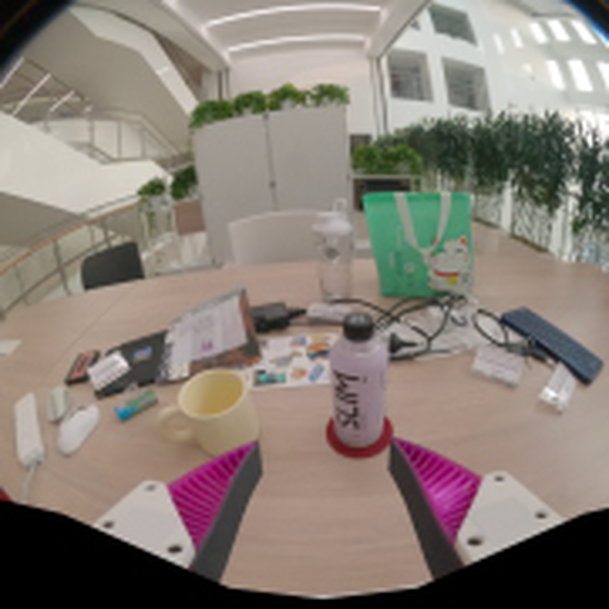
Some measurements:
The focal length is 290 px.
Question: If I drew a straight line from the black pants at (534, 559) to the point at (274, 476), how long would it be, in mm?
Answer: Not in this picture.

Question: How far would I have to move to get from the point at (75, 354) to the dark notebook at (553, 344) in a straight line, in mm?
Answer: Around 1174 mm.

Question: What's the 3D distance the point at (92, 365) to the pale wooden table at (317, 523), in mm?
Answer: Around 612 mm.

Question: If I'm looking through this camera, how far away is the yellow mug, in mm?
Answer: Around 387 mm.

